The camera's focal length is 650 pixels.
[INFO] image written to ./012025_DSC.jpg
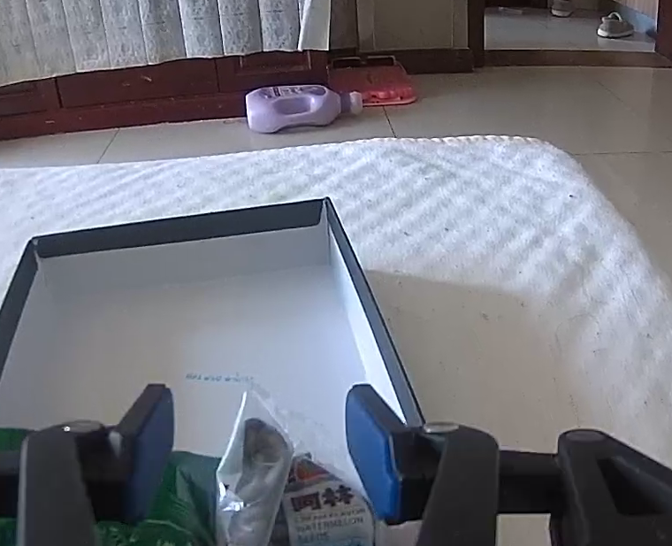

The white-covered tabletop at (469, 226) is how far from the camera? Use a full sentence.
The distance from the camera to the white-covered tabletop at (469, 226) comes out to 41.4 centimeters.
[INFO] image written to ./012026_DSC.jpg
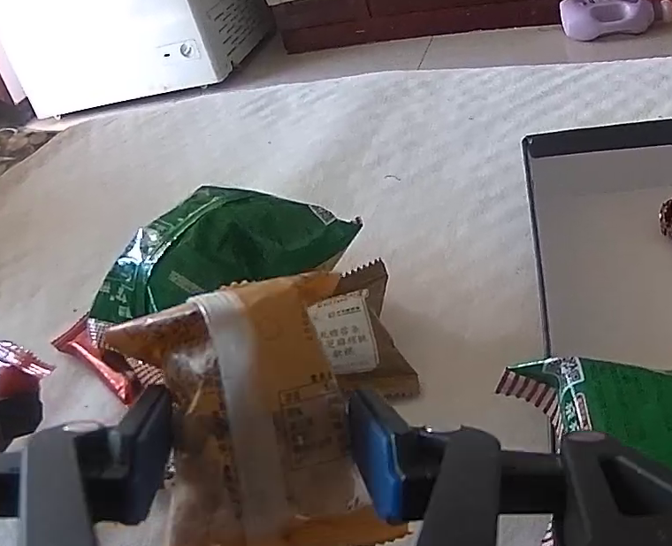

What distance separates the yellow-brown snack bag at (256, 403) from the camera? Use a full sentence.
The distance between the lens and the yellow-brown snack bag at (256, 403) is 12.3 centimeters.
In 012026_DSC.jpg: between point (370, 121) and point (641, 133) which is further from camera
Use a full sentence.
From the camera's viewpoint, the farther of point (370, 121) and point (641, 133) is point (370, 121).
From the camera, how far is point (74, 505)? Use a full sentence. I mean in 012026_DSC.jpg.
From the look of it, point (74, 505) is 7.0 centimeters from the camera.
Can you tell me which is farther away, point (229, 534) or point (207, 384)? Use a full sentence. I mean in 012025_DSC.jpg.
When point (229, 534) and point (207, 384) are compared by camera distance, the farther is point (207, 384).
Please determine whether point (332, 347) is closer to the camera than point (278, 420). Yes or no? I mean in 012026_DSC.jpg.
no
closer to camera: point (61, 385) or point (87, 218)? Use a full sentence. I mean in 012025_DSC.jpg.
In the depth comparison of point (61, 385) and point (87, 218), the closer one is point (61, 385).
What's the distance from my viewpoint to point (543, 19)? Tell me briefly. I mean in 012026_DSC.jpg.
The distance from the camera to point (543, 19) is 178.3 centimeters.
